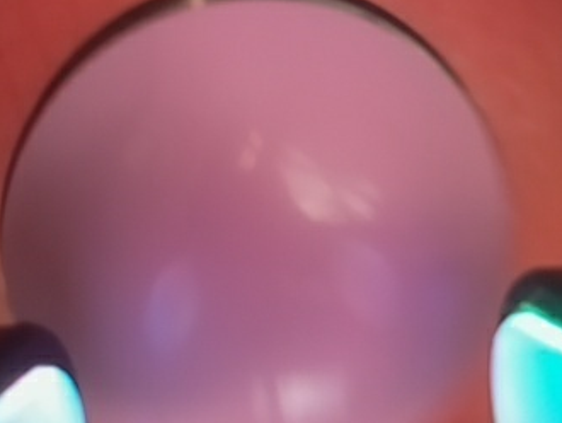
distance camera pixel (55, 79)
10.1 centimetres

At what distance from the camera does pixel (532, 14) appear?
10.5 centimetres

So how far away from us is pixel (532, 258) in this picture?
11.4 centimetres

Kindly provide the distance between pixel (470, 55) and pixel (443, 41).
0.6 centimetres

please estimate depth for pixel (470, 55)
10.6 centimetres

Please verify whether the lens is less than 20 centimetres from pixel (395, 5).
Yes

